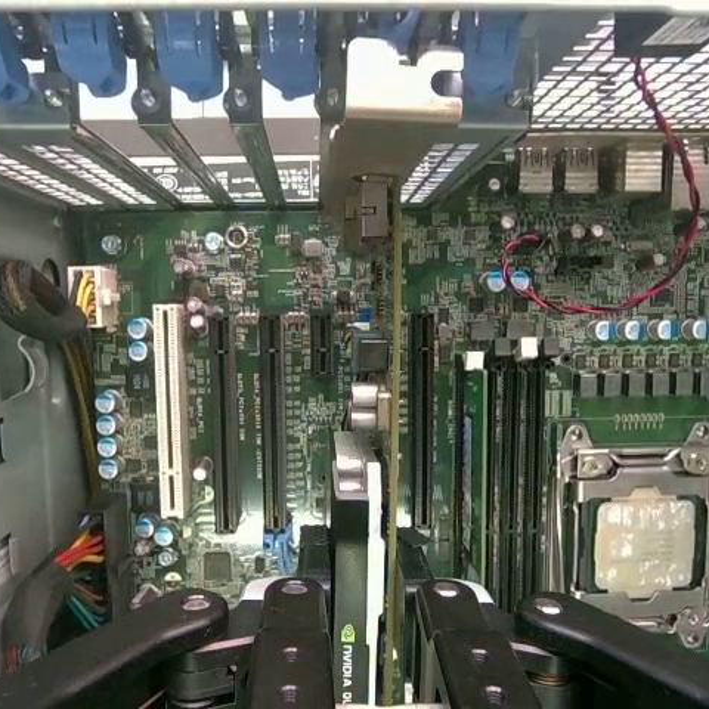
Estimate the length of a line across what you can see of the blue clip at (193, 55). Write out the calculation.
True size ≈ 1.2 cm
Opposite edges: (158, 59), (220, 52)
Size in the image = √((220 − 158)² + (59 − 52)²) = 62 px
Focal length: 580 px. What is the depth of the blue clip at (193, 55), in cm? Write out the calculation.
Depth = focal length × true size / size in the image = 580 × 1.2 / 62 = 11.2 cm
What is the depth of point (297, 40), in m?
0.115
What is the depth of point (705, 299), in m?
0.244
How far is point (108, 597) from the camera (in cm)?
22.5
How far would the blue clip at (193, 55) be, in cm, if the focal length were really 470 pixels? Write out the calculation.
Depth = focal length × true size / size in the image = 470 × 1.2 / 62 = 9.1 cm
